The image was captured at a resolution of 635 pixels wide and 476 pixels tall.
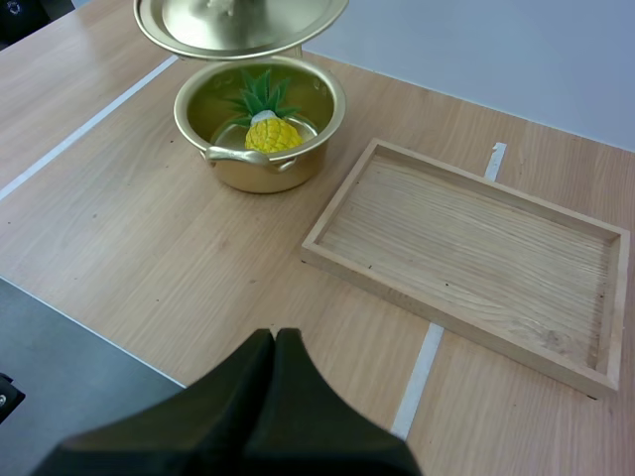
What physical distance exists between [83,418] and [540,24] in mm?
548

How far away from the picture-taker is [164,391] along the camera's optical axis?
0.293 meters

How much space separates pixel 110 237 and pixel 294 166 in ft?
0.623

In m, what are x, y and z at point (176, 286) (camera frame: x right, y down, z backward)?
(-0.128, 0.040, -0.343)

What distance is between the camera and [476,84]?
474 mm

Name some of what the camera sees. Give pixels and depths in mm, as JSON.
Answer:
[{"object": "yellow toy pineapple", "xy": [271, 134], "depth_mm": 371}]

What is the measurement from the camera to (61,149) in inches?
17.13

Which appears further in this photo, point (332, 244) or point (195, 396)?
point (332, 244)

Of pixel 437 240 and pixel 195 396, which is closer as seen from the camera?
pixel 195 396

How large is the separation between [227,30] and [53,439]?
329mm

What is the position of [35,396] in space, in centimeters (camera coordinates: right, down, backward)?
(-21.7, 11.8, -29.1)

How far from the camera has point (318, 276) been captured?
35.1 cm

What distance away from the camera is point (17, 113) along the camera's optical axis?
1.531 ft

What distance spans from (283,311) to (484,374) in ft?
0.559

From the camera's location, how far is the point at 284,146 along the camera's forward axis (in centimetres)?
36.6

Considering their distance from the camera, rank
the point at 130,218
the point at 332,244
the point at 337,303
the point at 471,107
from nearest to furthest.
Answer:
1. the point at 337,303
2. the point at 332,244
3. the point at 130,218
4. the point at 471,107

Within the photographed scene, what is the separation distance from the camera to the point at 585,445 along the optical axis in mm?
278

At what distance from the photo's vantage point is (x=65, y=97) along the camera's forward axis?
19.11 inches
